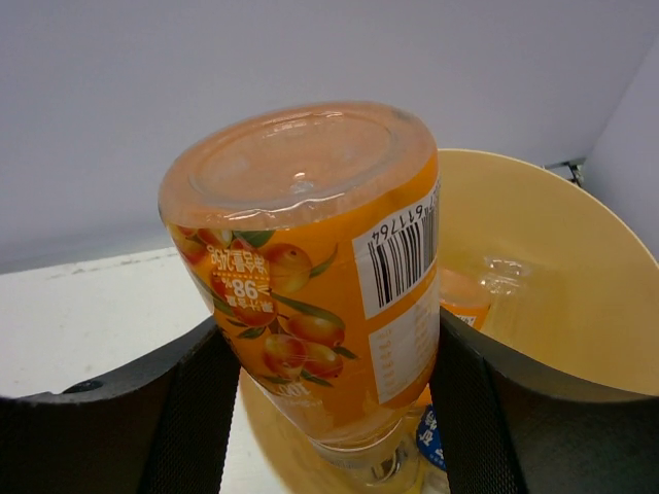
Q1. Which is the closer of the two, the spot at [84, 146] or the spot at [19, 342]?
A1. the spot at [84, 146]

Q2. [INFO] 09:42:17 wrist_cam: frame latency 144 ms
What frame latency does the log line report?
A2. 144 ms

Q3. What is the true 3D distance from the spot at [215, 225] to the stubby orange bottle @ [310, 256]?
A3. 19 mm

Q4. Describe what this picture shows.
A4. A gripper with dark fingers holds an upside-down orange bottle with fruit on its label over a yellowish container that has other items inside, with a white surface and pale walls behind.

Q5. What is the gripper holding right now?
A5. an upside-down orange bottle

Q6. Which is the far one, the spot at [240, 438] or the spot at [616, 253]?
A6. the spot at [240, 438]

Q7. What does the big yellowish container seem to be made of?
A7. plastic

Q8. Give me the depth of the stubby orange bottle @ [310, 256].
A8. 78 mm

